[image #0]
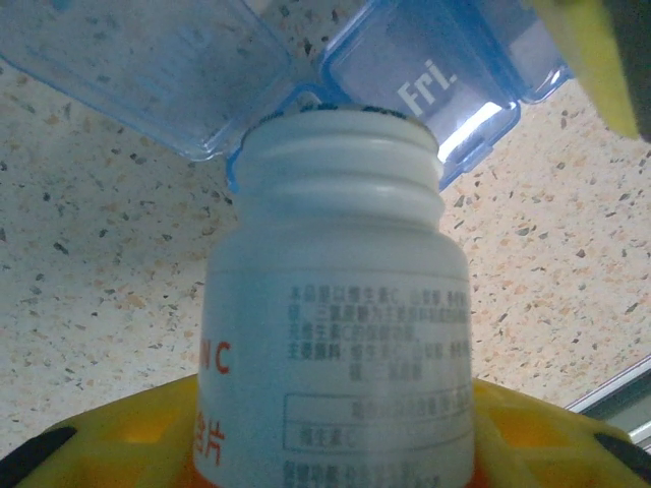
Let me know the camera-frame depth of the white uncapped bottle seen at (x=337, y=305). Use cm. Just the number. 5.8
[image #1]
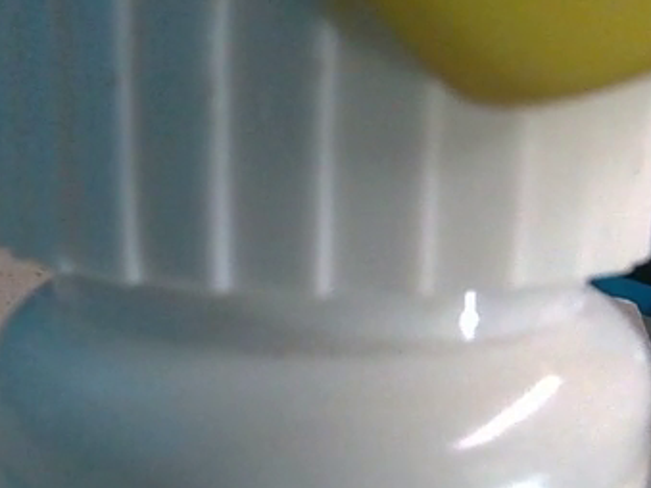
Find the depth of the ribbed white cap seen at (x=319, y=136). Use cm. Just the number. 4.5
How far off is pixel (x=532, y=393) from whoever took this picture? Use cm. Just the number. 5.1
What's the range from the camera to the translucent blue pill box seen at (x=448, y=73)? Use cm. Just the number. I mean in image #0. 8.4
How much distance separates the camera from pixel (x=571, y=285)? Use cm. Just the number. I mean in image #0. 13.7
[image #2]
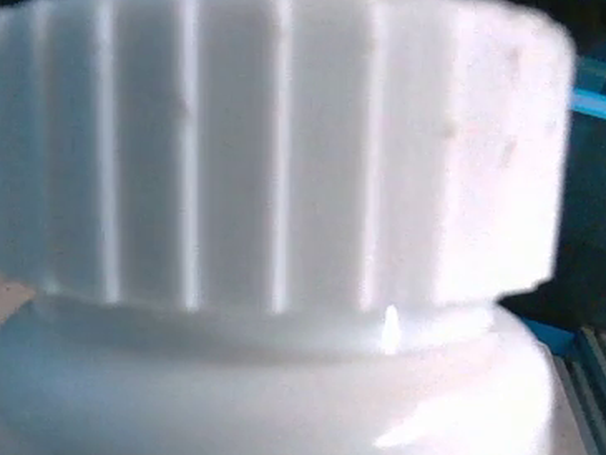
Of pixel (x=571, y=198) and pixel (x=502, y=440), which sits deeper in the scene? pixel (x=571, y=198)
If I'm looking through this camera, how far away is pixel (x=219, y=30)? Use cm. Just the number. 4.4
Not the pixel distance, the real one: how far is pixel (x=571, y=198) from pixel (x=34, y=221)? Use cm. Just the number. 63.4
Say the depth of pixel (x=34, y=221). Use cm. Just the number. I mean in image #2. 5.0
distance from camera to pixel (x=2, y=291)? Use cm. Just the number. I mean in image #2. 46.8
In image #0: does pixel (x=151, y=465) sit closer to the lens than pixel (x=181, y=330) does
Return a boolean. True
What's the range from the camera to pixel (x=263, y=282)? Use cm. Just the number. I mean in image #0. 6.1
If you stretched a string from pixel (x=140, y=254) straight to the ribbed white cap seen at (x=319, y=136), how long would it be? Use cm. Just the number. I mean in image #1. 1.4
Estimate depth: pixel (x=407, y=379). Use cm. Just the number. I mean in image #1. 4.8
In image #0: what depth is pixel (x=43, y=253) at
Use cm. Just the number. 11.0
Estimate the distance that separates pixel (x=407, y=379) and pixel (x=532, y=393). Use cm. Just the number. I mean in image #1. 0.9
